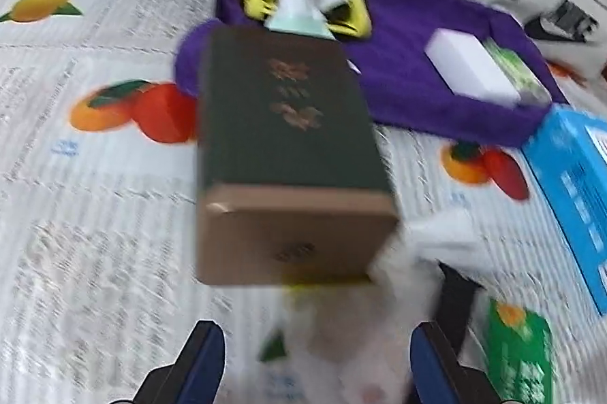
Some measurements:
Question: A graduated filter darkens the photo progressively toward its bottom edge. Which of the white sponge or the crumpled white sock seen at [394, 335] gets darkened more?
(a) the white sponge
(b) the crumpled white sock
Answer: (b) the crumpled white sock

Question: Would the crumpled white sock seen at [394, 335] need a longer hook than the white sponge to pull it in to the camera?
(a) no
(b) yes
Answer: (a) no

Question: Would a depth camera at this viewpoint give the green tissue packet seen at [524, 364] a lesser depth reading than the white sponge?
(a) yes
(b) no
Answer: (a) yes

Question: If someone blew on the blue tissue box seen at [604, 200] from the side facing the middle of the photo, which way would it drift in the image, left or right?
(a) left
(b) right
Answer: (b) right

